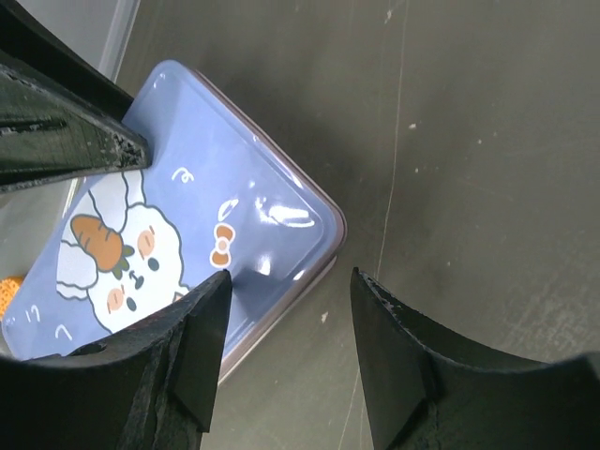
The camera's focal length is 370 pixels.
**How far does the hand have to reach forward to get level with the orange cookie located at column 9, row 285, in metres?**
about 0.074 m

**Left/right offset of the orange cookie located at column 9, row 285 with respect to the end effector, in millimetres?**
left: 232 mm

